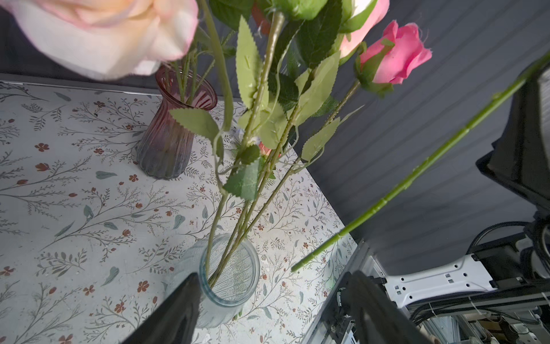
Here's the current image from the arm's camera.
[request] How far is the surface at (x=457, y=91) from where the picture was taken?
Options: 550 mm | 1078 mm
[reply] 550 mm
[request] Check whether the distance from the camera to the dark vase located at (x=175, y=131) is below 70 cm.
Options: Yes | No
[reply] Yes
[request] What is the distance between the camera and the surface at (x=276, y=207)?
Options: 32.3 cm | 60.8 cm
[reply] 60.8 cm
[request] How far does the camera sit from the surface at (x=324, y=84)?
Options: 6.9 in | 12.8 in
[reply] 6.9 in
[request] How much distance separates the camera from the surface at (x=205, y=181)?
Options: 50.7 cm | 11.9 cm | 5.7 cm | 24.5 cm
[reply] 50.7 cm
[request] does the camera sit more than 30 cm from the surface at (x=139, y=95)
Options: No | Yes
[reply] Yes
